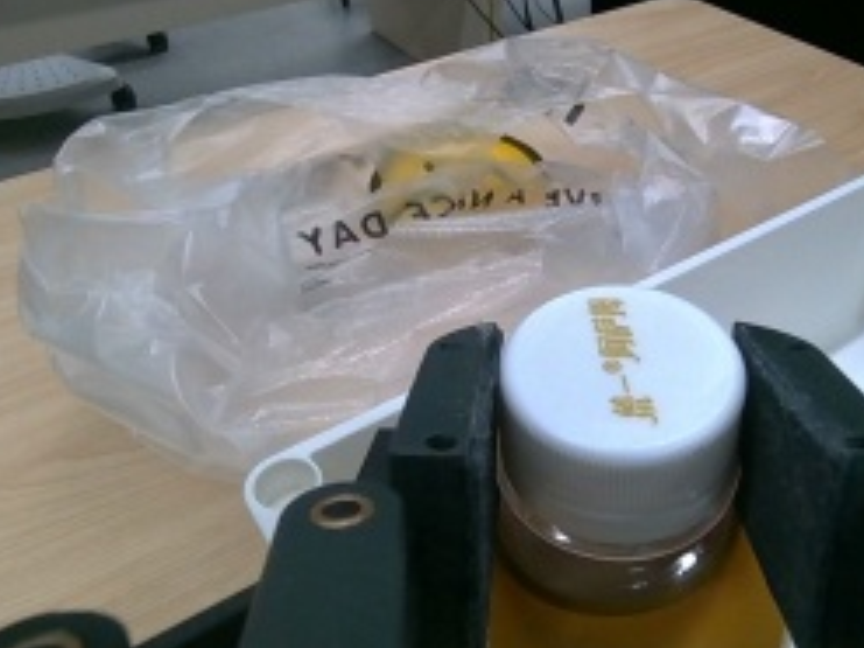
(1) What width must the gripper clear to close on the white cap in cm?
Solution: 2.5 cm
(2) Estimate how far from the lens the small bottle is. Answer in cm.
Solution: 8.5 cm
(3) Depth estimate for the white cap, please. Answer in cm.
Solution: 7.9 cm
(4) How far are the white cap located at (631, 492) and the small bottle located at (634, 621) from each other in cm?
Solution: 1.7 cm
